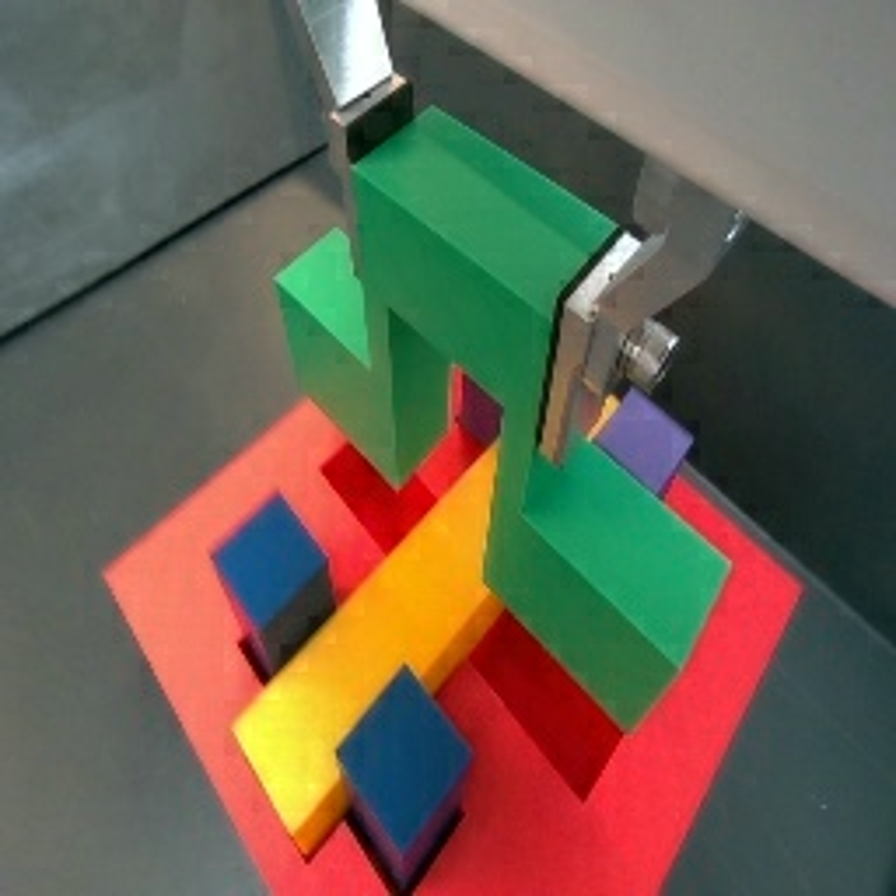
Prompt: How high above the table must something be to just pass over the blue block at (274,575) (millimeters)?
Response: About 108 mm

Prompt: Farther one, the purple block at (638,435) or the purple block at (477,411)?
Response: The purple block at (477,411)

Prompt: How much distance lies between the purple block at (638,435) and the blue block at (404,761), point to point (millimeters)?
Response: About 133 mm

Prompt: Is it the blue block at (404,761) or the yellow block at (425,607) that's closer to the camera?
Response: The blue block

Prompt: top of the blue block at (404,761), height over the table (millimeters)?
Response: About 109 mm

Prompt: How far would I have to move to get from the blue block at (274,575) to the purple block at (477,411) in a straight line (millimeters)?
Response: About 123 mm

